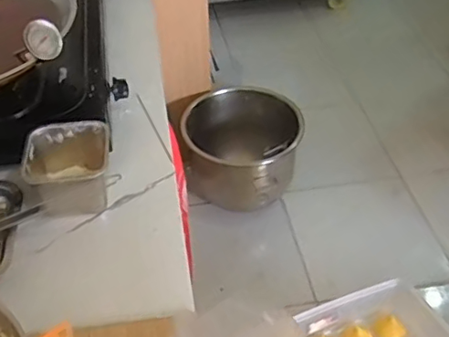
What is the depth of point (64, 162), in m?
0.758
